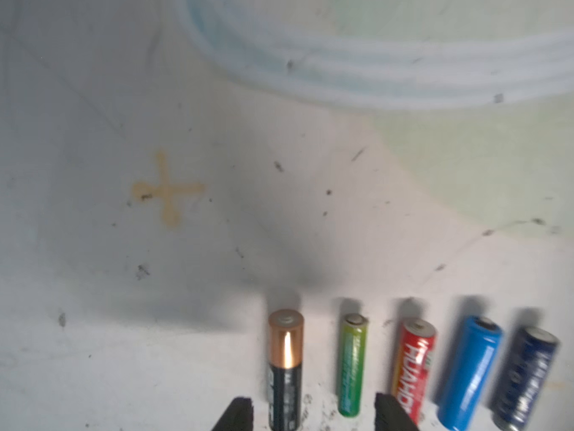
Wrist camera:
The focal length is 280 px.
point <286, 341> distance from viewpoint: 10.2 centimeters
more remote of point <333, 37> and point <361, 309>: point <361, 309>
estimated 3D distance, point <315, 28> to the black-and-gold battery at <285, 372>: 11.1 centimeters
depth to the black-and-gold battery at <285, 372>: 10.5 centimeters
point <333, 37> → point <286, 341> length: 9.7 centimeters
